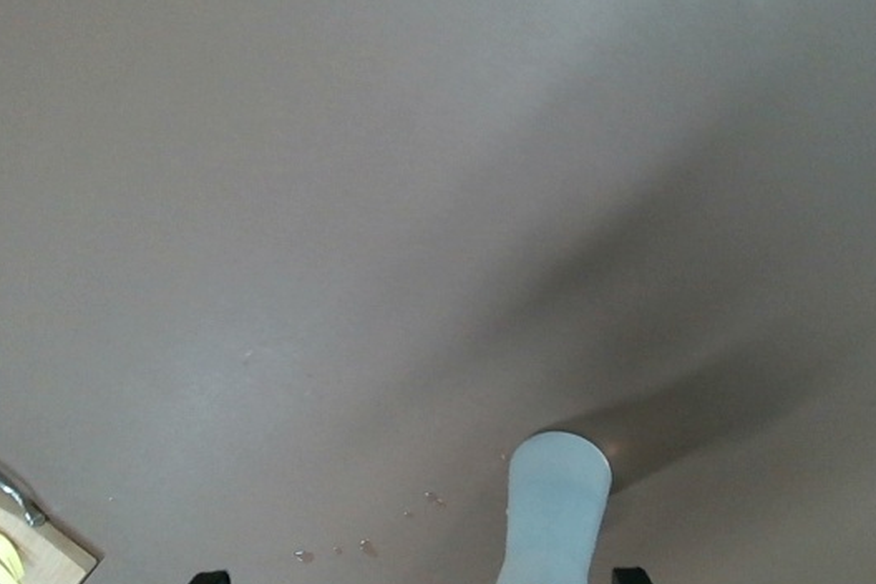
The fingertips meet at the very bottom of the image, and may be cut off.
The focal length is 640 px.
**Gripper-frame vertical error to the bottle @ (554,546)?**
You'd move 7.3 cm down.

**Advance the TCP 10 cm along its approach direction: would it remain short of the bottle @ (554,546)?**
Yes.

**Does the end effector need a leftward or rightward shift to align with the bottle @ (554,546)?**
That's right.

